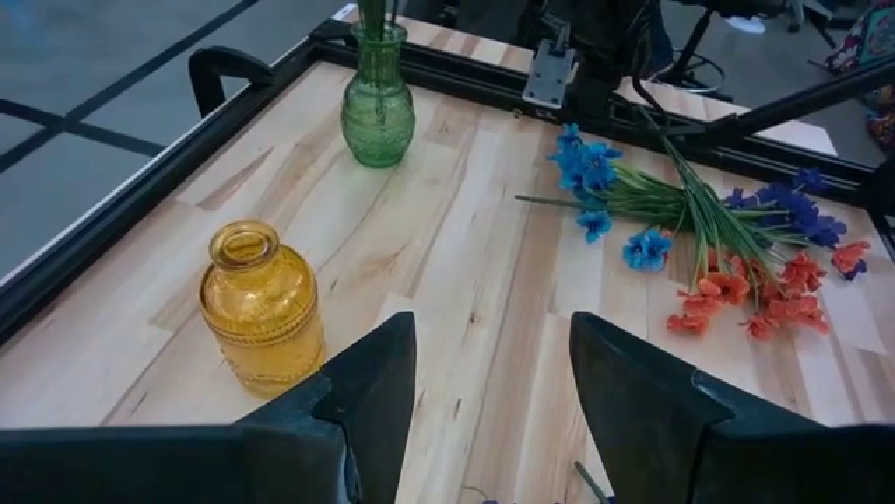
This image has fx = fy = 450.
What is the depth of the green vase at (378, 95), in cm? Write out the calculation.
Actual size ~ 12.6 cm
Opposite edges: (378, 38), (378, 167)
Size in pixels = 167 - 38 = 129 px
Depth = focal length * actual size / size in pixels = 450 * 12.6 / 129 = 44.0 cm
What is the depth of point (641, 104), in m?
0.598
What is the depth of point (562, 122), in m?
0.578
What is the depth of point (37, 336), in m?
0.314
